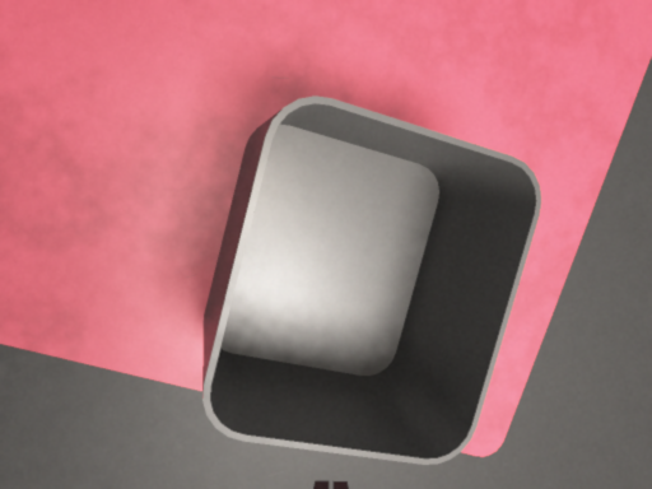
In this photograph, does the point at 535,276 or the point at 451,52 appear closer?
the point at 451,52

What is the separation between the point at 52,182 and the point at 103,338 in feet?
0.247

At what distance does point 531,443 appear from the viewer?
0.312 metres

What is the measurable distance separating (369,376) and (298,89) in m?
0.152

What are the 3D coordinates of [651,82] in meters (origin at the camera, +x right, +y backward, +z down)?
(0.187, -0.295, -0.093)

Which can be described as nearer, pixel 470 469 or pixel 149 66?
pixel 149 66

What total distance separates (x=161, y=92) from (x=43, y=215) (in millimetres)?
77

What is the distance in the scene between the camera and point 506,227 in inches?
8.14

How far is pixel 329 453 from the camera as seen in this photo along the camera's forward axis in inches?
11.09

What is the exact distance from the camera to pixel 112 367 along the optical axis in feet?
0.811

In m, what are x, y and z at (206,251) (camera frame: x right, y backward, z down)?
(-0.058, -0.250, 0.003)

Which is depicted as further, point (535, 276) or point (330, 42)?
point (535, 276)

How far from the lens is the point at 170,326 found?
9.86 inches

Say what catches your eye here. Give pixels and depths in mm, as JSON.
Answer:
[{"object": "bin", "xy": [363, 284], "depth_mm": 267}]

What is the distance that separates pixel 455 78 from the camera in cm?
26.6

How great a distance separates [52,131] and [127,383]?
0.403ft

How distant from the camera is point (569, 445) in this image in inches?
12.54

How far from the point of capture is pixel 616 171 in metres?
0.298
